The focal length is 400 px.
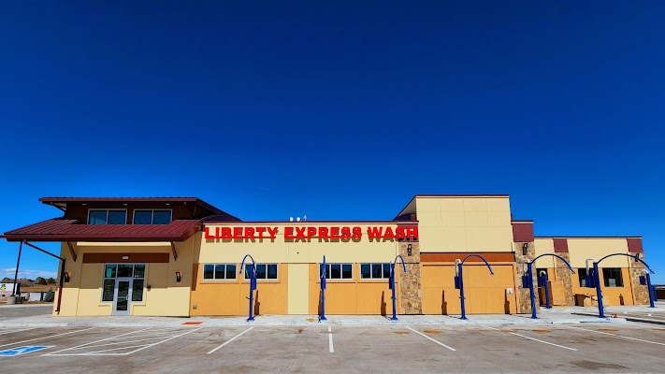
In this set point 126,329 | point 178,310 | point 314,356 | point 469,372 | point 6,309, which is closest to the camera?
point 469,372

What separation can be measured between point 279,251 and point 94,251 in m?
11.3

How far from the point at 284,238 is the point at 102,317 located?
11.3m

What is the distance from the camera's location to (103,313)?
79.2 ft

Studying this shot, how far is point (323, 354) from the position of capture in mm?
12555

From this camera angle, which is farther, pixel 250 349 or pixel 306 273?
pixel 306 273

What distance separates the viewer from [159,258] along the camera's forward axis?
2470cm

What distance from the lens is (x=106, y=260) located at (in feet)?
81.3

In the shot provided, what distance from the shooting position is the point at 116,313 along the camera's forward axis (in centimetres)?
2409

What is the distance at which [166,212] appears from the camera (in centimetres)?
2605

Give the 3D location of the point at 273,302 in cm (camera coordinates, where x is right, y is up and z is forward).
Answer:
(-358, -701, 2450)

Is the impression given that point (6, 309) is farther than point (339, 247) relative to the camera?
Yes

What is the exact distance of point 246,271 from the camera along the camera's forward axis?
25.0m

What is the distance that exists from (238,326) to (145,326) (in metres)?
4.57

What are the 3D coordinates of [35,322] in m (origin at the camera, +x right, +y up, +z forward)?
(-15.52, -7.05, 21.05)

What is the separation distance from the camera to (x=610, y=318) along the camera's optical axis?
21219mm

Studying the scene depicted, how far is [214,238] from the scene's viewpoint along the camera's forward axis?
25.4m

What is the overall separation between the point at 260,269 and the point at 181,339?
941 centimetres

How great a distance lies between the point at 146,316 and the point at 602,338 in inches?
905

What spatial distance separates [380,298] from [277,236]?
7.41m

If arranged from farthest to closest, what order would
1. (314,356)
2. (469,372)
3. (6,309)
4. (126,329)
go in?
1. (6,309)
2. (126,329)
3. (314,356)
4. (469,372)

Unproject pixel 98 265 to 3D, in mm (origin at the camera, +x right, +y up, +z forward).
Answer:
(-14345, -4791, 24750)
